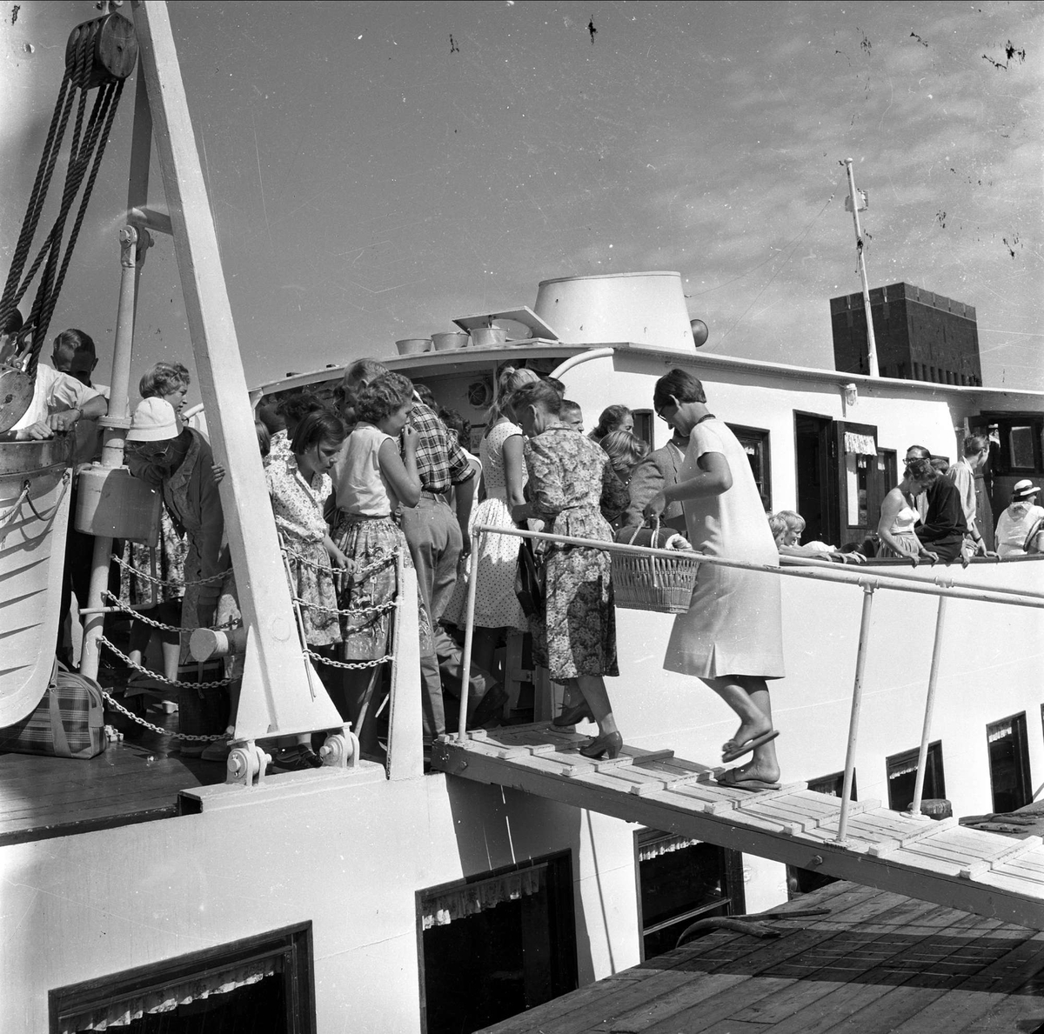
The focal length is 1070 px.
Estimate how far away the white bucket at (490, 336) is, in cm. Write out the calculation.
Endpoints: (470, 337), (506, 335)
Actual size ~ 27.9 cm
Size in pixels = sqrt((506 - 470)**2 + (337 - 335)**2) = 36 px
Depth = focal length * actual size / size in pixels = 1070 * 27.9 / 36 = 829.2 cm
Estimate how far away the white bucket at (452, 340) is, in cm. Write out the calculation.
Endpoints: (431, 339), (468, 337)
Actual size ~ 29.3 cm
Size in pixels = sqrt((468 - 431)**2 + (339 - 337)**2) = 37 px
Depth = focal length * actual size / size in pixels = 1070 * 29.3 / 37 = 847.3 cm
